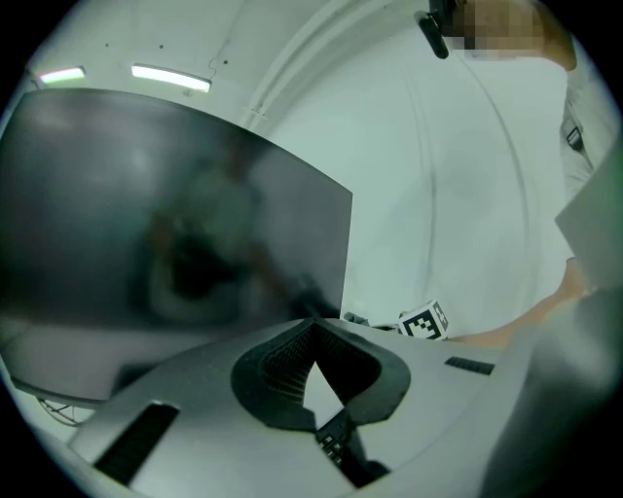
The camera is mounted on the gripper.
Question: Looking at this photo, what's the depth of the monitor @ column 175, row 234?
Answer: about 11.2cm

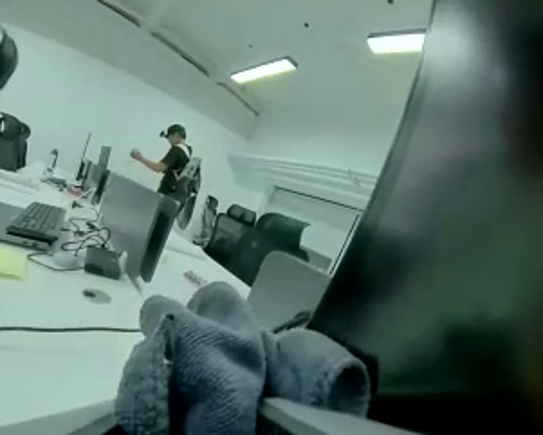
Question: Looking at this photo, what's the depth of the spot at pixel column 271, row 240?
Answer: about 162.8cm

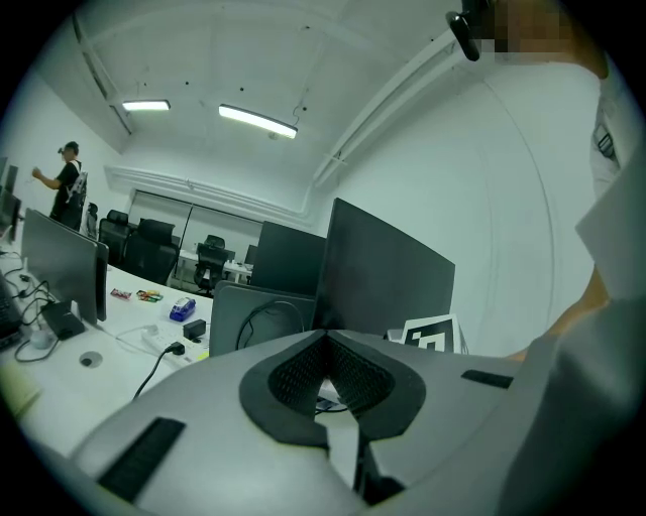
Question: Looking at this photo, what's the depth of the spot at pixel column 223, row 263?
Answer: about 229.7cm

